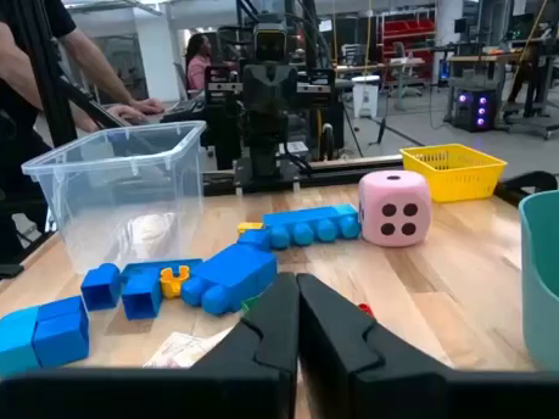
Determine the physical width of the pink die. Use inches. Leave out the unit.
3.3
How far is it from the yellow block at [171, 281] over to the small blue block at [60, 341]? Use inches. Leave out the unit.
4.9
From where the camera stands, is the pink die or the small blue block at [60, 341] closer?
small blue block
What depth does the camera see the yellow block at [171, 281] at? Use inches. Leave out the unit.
17.0
